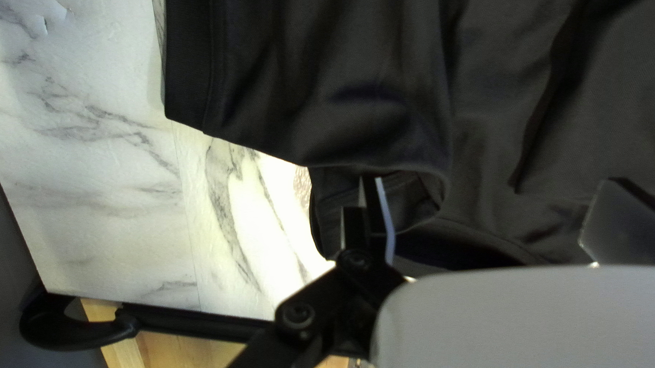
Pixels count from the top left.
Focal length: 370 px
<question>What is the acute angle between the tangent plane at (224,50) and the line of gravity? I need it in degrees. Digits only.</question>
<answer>85</answer>
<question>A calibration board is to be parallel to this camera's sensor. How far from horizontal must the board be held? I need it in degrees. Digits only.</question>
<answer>30</answer>
